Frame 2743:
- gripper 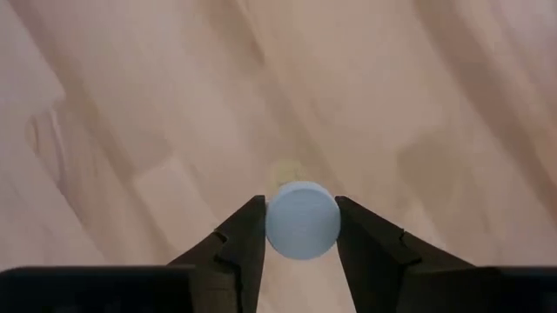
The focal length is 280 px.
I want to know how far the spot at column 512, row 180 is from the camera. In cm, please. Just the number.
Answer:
20.7
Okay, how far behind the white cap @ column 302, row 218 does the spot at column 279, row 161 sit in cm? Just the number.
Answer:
11.5
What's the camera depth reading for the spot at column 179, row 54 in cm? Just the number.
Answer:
20.2
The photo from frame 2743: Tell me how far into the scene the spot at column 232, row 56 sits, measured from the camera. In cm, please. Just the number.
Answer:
20.2
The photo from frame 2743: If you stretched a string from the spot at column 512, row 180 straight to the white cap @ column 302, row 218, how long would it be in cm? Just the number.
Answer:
20.1
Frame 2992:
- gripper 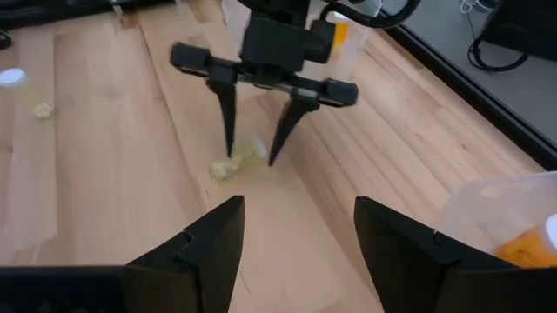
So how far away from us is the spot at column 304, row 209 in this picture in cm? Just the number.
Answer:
29.7
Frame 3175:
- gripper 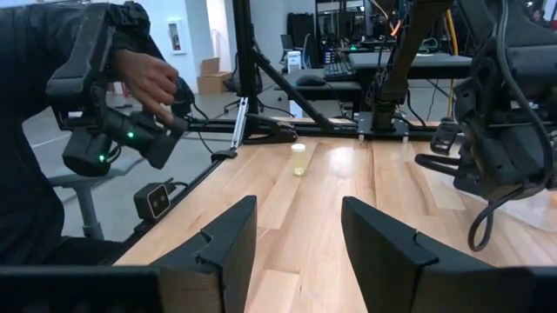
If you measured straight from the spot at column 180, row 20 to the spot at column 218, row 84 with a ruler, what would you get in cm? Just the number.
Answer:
120.1
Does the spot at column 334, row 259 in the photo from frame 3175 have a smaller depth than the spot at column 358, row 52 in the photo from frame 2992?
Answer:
Yes
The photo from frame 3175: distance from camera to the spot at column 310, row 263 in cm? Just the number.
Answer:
35.1
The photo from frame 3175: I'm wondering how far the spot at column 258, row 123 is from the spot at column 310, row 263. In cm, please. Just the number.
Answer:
49.1
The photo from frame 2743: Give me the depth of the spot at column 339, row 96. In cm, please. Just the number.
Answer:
20.3
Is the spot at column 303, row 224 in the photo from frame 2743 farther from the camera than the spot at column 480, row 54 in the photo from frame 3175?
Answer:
No
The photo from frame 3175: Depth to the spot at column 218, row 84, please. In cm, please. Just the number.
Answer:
492.5
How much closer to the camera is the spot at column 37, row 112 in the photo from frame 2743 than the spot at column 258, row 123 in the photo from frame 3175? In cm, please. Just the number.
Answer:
56.9
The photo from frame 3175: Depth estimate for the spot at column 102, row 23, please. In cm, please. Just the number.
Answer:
36.2
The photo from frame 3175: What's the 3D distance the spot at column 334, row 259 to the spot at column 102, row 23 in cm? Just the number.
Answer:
42.5
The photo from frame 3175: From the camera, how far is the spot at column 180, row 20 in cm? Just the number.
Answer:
469.2
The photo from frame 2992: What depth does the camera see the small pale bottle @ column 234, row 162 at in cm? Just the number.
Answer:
32.9
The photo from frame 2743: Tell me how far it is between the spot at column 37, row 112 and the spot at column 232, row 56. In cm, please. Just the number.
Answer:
15.1
